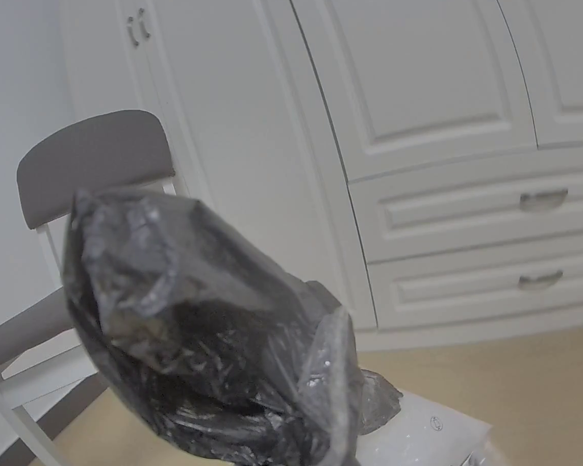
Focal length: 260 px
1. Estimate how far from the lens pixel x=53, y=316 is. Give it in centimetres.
approx. 22 cm
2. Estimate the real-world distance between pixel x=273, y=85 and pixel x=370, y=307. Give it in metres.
approx. 0.55 m
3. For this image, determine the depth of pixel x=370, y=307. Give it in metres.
approx. 0.61 m
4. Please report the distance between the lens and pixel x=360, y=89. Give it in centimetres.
approx. 50 cm
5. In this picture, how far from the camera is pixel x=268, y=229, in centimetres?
approx. 65 cm
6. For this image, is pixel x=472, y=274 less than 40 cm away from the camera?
no
